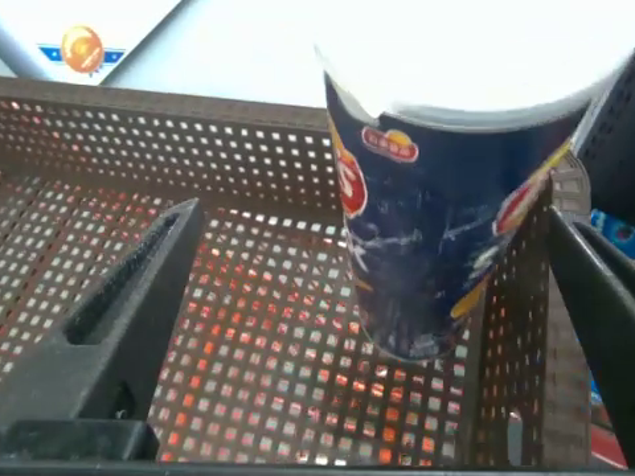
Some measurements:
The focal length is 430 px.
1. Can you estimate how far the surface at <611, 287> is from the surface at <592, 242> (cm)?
1.7 centimeters
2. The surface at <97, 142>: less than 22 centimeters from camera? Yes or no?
No
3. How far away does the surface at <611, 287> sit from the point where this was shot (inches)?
3.6 inches
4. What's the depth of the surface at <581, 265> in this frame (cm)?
10.4 centimeters
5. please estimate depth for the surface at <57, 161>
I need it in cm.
36.8 centimeters
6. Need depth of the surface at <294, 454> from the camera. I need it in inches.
9.7 inches
